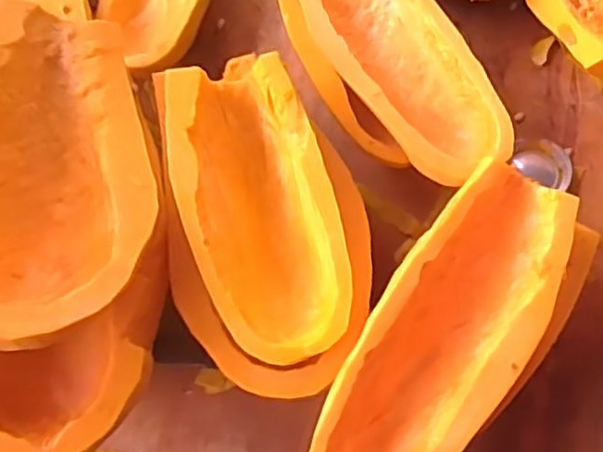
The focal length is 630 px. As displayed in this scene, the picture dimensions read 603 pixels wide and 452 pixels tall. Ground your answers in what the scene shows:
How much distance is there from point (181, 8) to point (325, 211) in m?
0.28

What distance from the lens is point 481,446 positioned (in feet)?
1.52

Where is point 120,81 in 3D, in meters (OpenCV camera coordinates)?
(-0.121, -0.105, 0.505)

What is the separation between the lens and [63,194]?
0.48 metres

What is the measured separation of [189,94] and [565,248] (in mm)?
275

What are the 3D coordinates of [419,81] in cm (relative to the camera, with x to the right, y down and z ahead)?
(9.9, -11.7, 50.6)

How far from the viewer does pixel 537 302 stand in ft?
1.30

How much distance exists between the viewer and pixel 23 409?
436 mm

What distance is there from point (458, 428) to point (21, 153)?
1.124 ft

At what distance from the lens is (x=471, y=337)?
0.44 m

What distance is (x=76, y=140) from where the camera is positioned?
499mm

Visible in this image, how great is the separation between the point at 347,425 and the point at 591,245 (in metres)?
0.21

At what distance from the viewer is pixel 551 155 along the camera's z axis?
1.679 feet

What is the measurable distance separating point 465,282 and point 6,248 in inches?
11.45

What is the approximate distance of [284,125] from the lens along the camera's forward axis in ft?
1.50

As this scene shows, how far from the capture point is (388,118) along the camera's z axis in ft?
1.51

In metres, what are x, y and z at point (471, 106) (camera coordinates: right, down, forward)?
(0.134, -0.093, 0.476)
